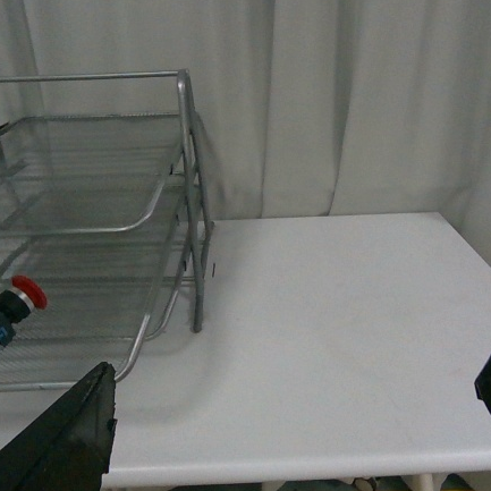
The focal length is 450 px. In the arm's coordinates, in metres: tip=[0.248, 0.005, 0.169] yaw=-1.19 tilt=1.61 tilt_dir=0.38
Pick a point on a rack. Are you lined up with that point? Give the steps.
Rack: at (109, 229)
Spot straight below the gripper: below the picture
Gap right in the picture: about -0.130 m
Gap up in the picture: about 0.283 m
Picture right, in the arm's axes = (cos(yaw), sin(yaw)) = (cos(-1.19), sin(-1.19)) = (0.372, -0.928)
Picture up, in the arm's axes = (-sin(yaw), cos(yaw)) = (0.928, 0.372)
Move = gap right * picture right + gap up * picture up = -0.130 * (0.372, -0.928) + 0.283 * (0.928, 0.372) = (0.214, 0.226) m
New position = tip + move = (0.248, 0.005) + (0.214, 0.226) = (0.462, 0.231) m
Length of the move = sqrt(0.214^2 + 0.226^2) = 0.311 m
Lined up (within 0.02 m)? 0.311 >= 0.02, so no
